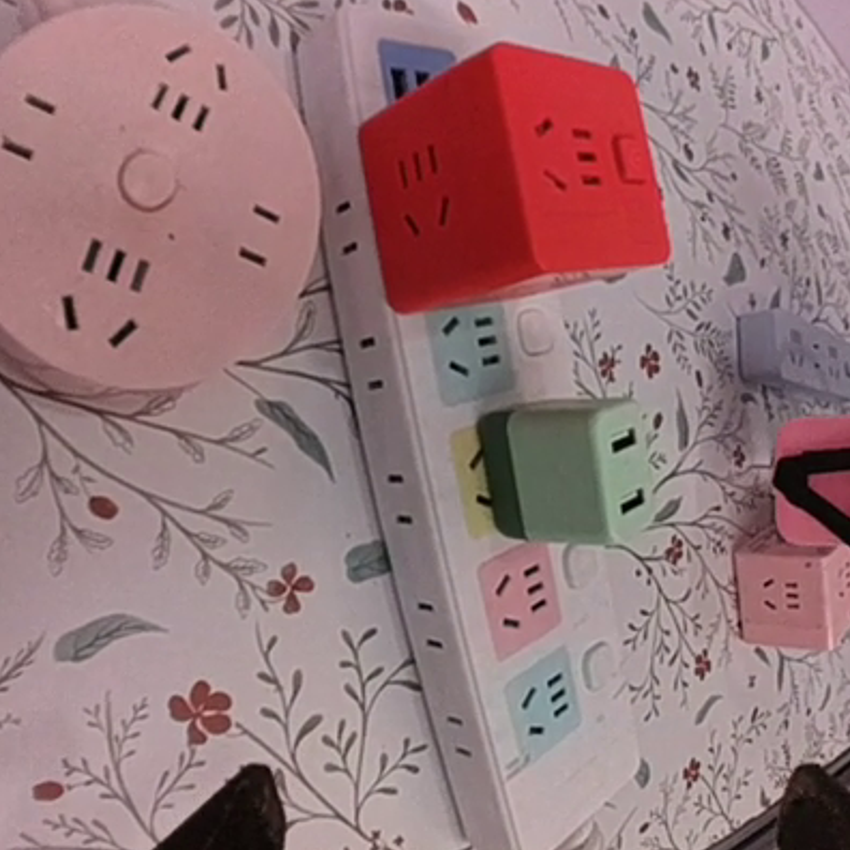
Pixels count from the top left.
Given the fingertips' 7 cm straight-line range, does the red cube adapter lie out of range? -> yes
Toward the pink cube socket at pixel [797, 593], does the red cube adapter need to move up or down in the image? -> down
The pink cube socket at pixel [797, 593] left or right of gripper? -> right
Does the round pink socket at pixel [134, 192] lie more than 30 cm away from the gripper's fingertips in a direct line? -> no
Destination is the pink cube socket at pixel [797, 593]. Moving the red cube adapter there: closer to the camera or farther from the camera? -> farther
